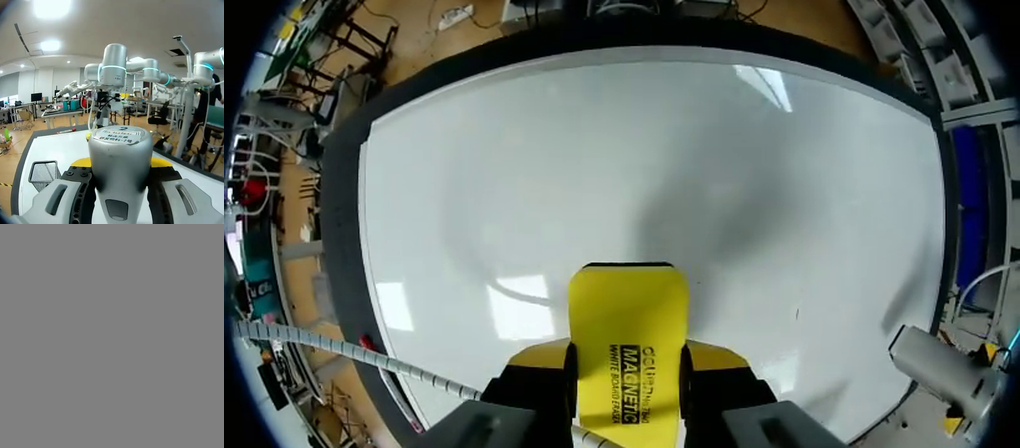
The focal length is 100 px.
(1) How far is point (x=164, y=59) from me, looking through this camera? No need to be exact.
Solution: About 3.2 m.
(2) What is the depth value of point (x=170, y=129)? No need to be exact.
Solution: About 2.6 m.
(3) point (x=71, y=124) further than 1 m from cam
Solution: Yes.
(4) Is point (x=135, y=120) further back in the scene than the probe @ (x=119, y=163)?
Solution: Yes.
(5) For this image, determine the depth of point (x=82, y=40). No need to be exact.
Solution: About 2.3 m.
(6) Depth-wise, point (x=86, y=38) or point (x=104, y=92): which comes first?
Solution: Point (x=104, y=92).
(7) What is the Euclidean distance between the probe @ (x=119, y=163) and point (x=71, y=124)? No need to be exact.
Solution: About 2.7 m.
